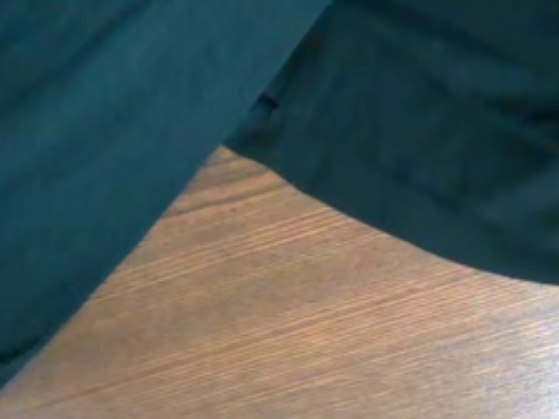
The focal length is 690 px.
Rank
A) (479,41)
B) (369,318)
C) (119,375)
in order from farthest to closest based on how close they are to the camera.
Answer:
(119,375), (369,318), (479,41)

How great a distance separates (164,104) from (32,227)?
9.4cm

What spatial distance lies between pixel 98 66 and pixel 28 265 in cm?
10.9

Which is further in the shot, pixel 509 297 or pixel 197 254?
pixel 197 254

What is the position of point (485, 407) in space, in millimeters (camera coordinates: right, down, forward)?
(108, 104, 344)

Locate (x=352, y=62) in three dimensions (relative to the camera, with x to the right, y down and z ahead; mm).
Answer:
(37, -72, 340)

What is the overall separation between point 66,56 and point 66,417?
0.623 feet

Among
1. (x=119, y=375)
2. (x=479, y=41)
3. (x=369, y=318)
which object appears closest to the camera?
(x=479, y=41)

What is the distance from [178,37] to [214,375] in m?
0.17

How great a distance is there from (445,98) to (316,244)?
0.323ft

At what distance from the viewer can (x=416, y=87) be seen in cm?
33.4

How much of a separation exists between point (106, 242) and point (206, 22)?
123 millimetres

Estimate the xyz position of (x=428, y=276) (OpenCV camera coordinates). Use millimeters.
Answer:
(77, 34, 347)

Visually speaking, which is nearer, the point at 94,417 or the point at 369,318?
the point at 369,318

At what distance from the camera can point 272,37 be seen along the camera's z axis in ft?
1.14

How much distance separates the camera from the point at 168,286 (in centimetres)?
37.2

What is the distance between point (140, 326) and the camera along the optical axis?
0.38 meters

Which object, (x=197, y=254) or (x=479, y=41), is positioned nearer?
(x=479, y=41)

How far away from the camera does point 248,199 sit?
1.189ft

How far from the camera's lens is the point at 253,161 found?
0.36 m

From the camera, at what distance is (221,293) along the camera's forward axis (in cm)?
36.7

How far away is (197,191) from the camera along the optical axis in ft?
1.20

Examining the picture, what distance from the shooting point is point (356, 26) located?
33.7 cm
